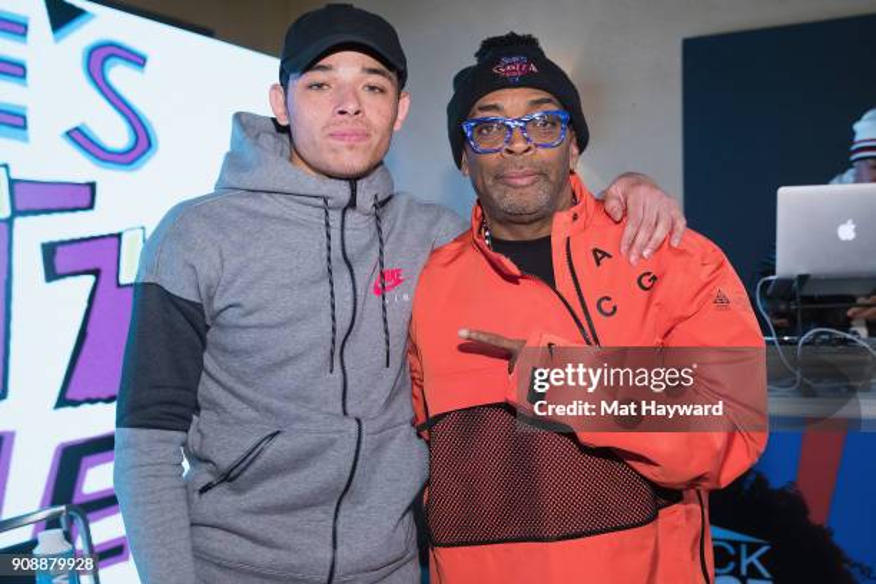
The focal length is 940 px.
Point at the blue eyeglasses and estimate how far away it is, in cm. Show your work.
Position in the image: (505, 126)
Opposite edges: (465, 136), (567, 125)
Span in the image = √((567 − 465)² + (136 − 125)²) = 103 px
True span ≈ 15.6 cm
Depth = focal length × true span ÷ span in the image = 940 × 15.6 ÷ 103 = 142.4 cm
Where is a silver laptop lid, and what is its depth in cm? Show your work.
Position in the image: (826, 231)
Opposite edges: (776, 236), (875, 225)
Span in the image = √((875 − 776)² + (236 − 225)²) = 100 px
True span ≈ 21.0 cm
Depth = focal length × true span ÷ span in the image = 940 × 21.0 ÷ 100 = 197.4 cm
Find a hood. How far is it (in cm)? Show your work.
Position in the image: (285, 176)
Opposite edges: (231, 148), (382, 201)
Span in the image = √((382 − 231)² + (201 − 148)²) = 160 px
True span ≈ 22.3 cm
Depth = focal length × true span ÷ span in the image = 940 × 22.3 ÷ 160 = 131.0 cm
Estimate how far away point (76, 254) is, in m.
1.724
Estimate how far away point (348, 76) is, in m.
1.300
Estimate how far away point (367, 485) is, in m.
1.254
